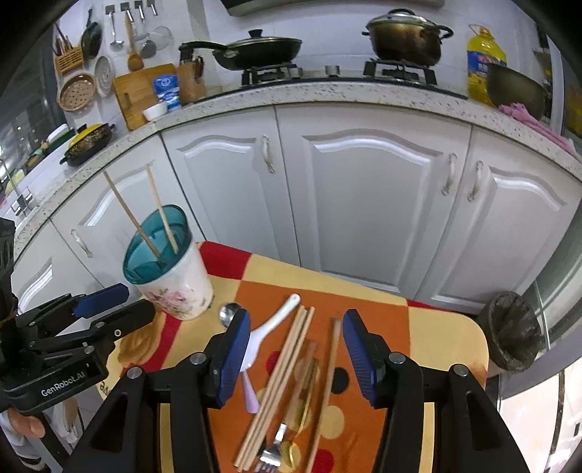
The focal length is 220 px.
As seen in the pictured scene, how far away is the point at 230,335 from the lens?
3.72 inches

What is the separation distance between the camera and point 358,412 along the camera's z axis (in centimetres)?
20.5

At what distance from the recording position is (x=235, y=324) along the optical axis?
10.3 cm

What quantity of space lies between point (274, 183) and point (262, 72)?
0.46m

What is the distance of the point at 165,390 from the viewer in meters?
0.06

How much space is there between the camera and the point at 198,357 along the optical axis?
77 millimetres

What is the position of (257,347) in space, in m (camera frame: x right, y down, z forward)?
(-0.048, 0.119, 0.280)

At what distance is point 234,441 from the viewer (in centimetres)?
19.3

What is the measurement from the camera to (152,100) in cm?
66.2

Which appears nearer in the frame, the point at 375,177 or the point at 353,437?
the point at 353,437

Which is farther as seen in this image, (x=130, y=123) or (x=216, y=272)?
(x=130, y=123)

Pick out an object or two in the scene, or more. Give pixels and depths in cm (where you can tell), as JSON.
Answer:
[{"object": "fork", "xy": [271, 458]}, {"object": "holder", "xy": [178, 291], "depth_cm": 26.9}, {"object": "single chopstick", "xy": [329, 368], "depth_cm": 24.5}, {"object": "dark bin", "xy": [513, 331]}]

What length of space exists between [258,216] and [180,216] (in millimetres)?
459

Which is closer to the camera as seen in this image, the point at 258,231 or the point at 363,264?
the point at 363,264

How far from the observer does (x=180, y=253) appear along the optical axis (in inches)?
9.96

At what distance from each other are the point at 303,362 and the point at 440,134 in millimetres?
490

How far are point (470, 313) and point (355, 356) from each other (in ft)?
2.95

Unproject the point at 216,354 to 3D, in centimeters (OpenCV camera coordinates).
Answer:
(-3.1, 3.9, 8.1)
